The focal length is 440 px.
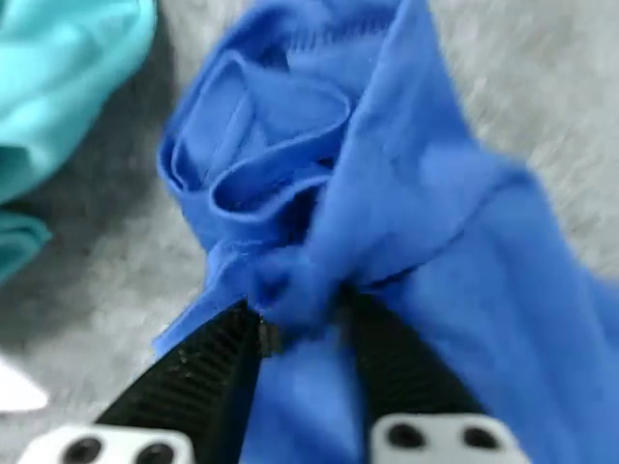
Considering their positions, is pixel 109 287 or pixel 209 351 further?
pixel 109 287

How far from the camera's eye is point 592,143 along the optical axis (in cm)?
13.8

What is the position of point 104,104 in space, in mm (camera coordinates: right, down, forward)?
(-52, -33, 119)

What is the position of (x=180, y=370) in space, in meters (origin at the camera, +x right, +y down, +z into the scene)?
(-0.025, 0.031, 0.093)

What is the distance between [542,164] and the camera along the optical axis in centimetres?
13.7

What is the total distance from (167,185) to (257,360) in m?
0.05

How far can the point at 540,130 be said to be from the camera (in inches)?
5.32

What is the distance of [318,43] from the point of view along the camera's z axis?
11.9 cm

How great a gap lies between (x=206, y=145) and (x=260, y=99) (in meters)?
0.02

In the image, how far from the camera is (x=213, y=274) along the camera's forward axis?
0.12 m

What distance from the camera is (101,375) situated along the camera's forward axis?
0.13 meters

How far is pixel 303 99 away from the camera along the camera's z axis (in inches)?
4.73

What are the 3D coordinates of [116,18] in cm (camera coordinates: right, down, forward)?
(-4.1, -4.7, 10.1)

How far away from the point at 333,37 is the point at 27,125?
77 mm

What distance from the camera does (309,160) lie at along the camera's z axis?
0.404 ft

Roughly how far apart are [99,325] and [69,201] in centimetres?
3.7

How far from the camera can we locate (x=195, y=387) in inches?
3.50

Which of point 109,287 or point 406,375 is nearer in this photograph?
point 406,375

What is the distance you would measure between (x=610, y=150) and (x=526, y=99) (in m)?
0.03

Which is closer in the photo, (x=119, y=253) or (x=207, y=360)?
(x=207, y=360)
